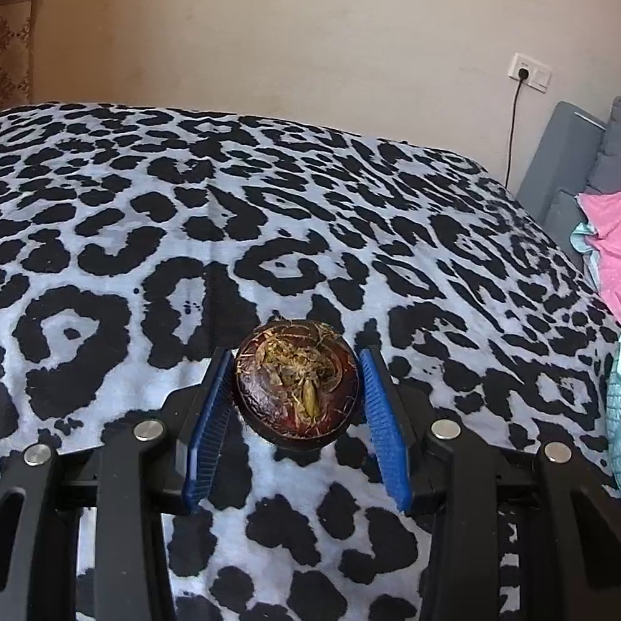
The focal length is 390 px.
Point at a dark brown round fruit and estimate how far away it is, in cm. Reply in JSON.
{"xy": [295, 369], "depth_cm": 10.6}
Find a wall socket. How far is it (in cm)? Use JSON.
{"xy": [538, 70], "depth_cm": 98.7}
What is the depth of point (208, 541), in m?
0.125
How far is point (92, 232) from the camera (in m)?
0.231
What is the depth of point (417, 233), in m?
0.329
